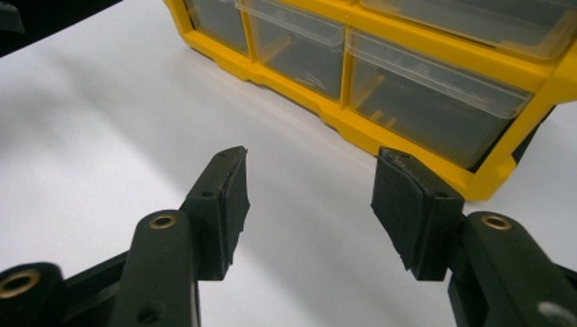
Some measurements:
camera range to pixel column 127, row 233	247 millimeters
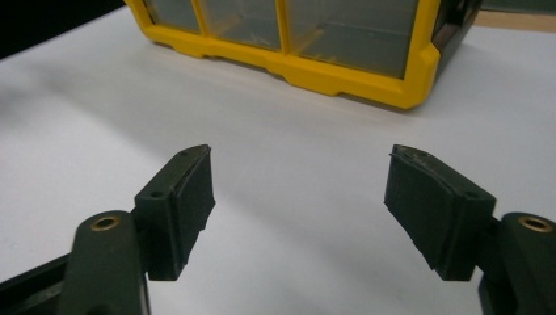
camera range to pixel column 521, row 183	175 millimeters
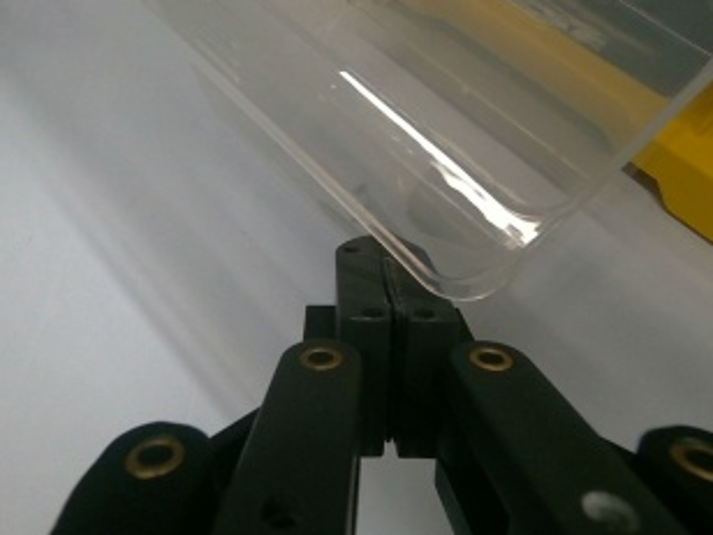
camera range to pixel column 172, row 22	214 millimeters
